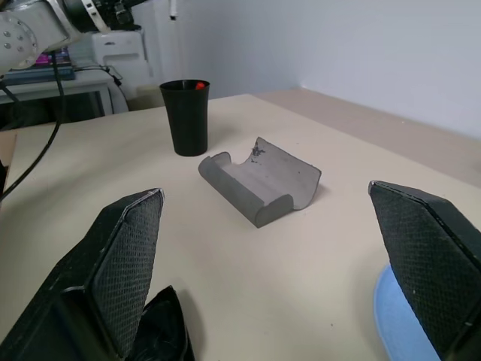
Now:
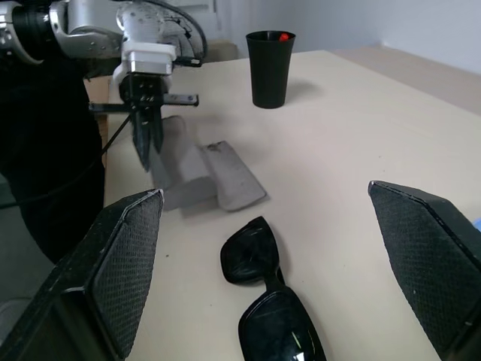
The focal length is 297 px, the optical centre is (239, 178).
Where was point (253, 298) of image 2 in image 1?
out of view
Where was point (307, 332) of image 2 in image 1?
out of view
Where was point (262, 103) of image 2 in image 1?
[183, 151]
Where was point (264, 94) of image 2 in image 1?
[184, 142]
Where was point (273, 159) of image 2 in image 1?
[193, 212]
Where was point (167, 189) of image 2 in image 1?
hidden
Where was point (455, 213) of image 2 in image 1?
on the gripper
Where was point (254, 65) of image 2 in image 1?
[171, 115]
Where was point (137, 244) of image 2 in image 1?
on the gripper
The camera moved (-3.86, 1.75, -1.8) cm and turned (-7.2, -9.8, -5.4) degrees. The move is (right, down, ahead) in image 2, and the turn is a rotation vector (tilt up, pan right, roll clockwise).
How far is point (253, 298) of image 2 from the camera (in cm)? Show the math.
In image 1: out of view, so can't triangulate
Depth ≈ 23.6 cm
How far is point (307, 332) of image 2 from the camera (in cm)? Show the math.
In image 1: out of view, so can't triangulate
Depth ≈ 19.1 cm
